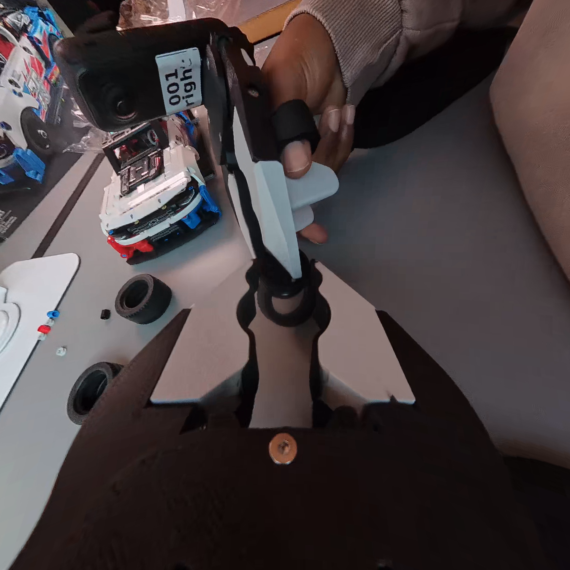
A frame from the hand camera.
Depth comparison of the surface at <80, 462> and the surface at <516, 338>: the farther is the surface at <516, 338>.
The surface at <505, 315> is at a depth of 13.7 centimeters.
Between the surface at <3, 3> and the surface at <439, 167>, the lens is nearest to the surface at <439, 167>.
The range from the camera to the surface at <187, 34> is 15.2 centimeters.
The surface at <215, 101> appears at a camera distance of 16.0 centimeters.
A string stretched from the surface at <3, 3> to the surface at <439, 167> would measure 66.4 centimeters.
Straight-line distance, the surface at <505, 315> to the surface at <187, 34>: 25.9 centimeters.
